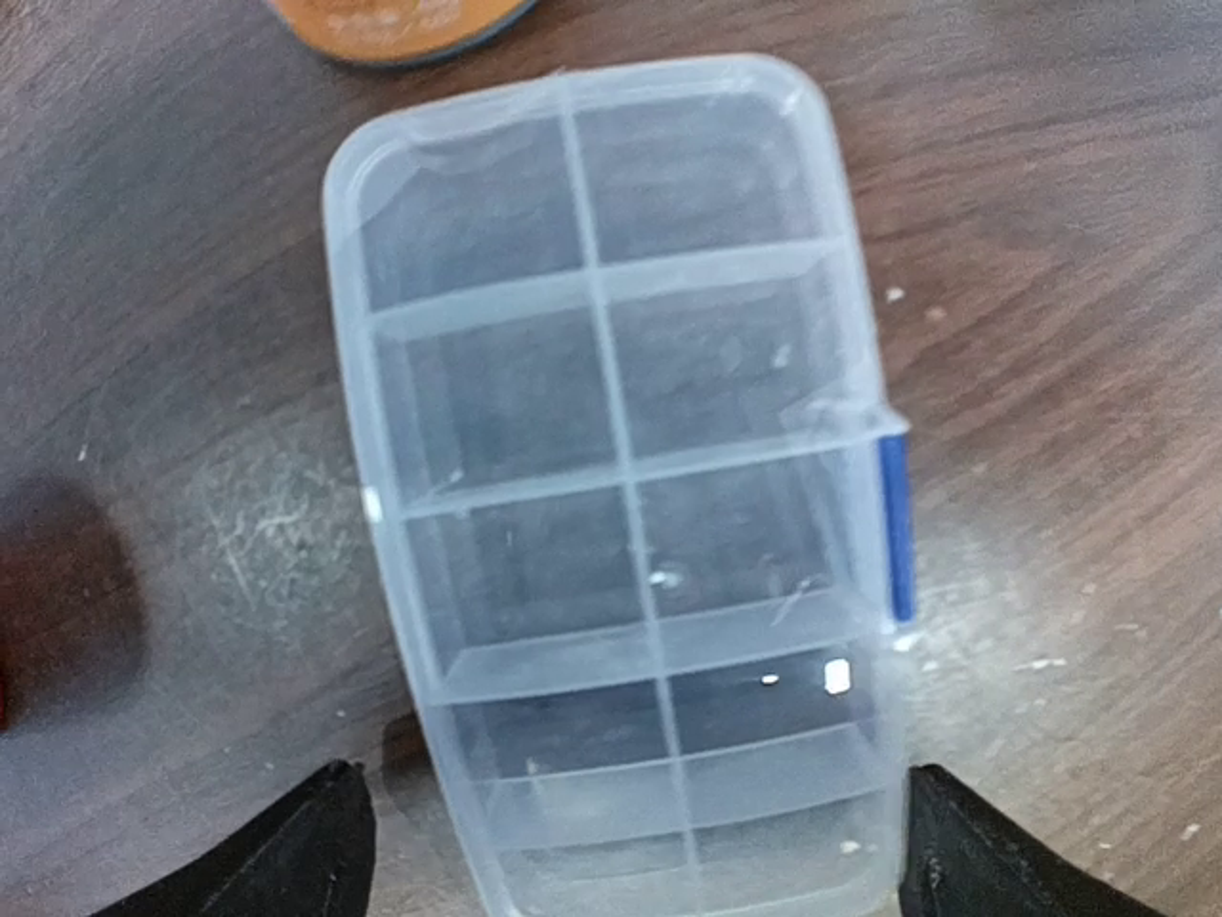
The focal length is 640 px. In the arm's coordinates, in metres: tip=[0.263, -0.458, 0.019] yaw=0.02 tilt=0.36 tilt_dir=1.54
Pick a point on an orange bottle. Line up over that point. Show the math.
Orange bottle: at (350, 29)
Going straight down, the gripper lands at: (633, 791)
Gap right in the picture ≈ -0.043 m
Gap up in the picture ≈ 0.120 m
Picture right, in the arm's axes = (cos(yaw), sin(yaw)) = (cos(0.02), sin(0.02)) = (1.000, 0.020)
Picture up, in the arm's axes = (-sin(yaw), cos(yaw)) = (-0.020, 1.000)
Move = gap right · picture right + gap up · picture up = -0.043 · (1.000, 0.020) + 0.120 · (-0.020, 1.000) = (-0.045, 0.119) m
Target = tip + move = (0.263, -0.458) + (-0.045, 0.119) = (0.218, -0.339) m
Length of the move = √((-0.045)² + 0.119²) = 0.127 m
Already lined up (within 0.02 m)? 0.127 ≥ 0.02, so no
